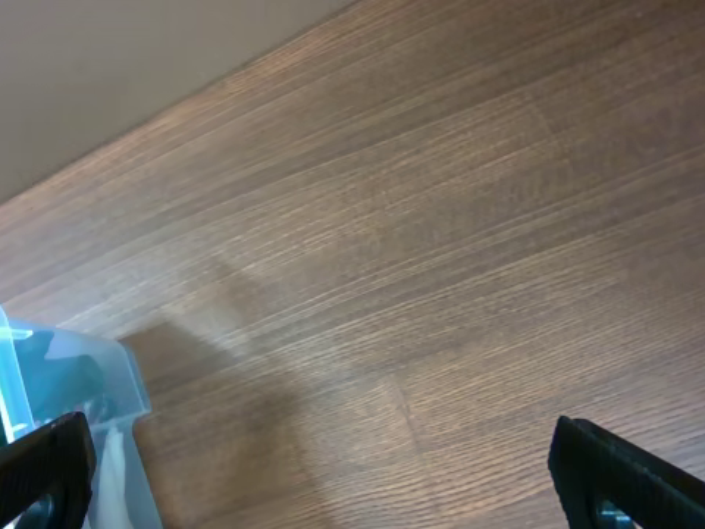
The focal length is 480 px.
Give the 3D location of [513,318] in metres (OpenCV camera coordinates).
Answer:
(0.107, 0.036, 0.322)

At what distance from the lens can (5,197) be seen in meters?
0.438

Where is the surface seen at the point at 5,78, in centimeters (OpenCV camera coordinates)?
(-24.5, -13.1, 32.3)

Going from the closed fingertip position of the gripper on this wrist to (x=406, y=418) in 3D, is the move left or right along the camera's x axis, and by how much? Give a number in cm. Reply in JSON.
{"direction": "right", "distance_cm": 4.0}

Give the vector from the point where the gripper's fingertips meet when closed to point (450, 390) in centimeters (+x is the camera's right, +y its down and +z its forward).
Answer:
(6.9, 5.0, 22.8)

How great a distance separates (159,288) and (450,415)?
9.74 inches

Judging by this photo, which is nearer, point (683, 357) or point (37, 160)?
point (683, 357)

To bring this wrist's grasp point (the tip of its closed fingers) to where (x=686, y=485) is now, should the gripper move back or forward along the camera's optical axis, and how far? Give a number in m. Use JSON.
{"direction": "back", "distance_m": 0.028}

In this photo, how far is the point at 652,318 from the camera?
0.304 meters

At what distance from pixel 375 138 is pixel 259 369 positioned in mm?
196

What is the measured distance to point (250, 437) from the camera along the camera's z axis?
347 millimetres

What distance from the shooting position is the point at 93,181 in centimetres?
42.1

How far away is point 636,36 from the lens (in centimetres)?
33.7

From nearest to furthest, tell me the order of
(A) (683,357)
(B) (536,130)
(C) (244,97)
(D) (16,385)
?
(D) (16,385) < (A) (683,357) < (B) (536,130) < (C) (244,97)

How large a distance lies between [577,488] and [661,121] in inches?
12.53

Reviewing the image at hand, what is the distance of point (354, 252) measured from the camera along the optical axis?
0.355m

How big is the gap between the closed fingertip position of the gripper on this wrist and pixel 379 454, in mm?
250

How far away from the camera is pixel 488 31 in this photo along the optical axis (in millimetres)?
362

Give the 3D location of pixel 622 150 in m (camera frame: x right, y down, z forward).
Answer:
(0.181, -0.077, 0.326)

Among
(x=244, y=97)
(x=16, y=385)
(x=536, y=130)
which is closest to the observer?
(x=16, y=385)

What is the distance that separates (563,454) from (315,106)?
1.119 ft

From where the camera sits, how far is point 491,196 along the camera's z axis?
340 mm

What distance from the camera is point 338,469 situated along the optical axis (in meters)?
0.330

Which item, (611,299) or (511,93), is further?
(511,93)

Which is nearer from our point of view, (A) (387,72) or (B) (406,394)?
(B) (406,394)

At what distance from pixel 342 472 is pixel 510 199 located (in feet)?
0.730

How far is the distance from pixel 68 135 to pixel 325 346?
0.288 metres
